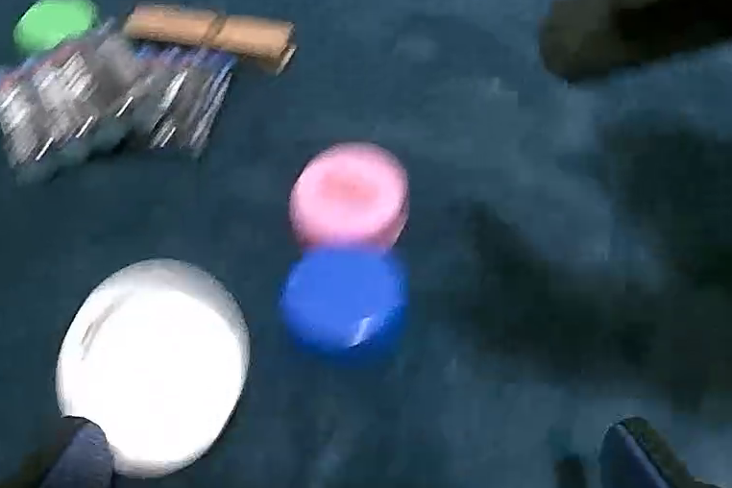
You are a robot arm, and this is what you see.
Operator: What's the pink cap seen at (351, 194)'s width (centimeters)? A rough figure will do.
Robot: ~3 cm
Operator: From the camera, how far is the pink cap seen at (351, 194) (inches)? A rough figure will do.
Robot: ~6 in
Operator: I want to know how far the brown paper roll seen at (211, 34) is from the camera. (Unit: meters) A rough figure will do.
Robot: ~0.19 m
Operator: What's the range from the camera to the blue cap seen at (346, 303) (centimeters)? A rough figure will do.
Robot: ~13 cm
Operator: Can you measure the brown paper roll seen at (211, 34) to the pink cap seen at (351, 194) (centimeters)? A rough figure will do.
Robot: ~9 cm
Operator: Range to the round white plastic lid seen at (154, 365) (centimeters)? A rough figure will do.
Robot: ~12 cm
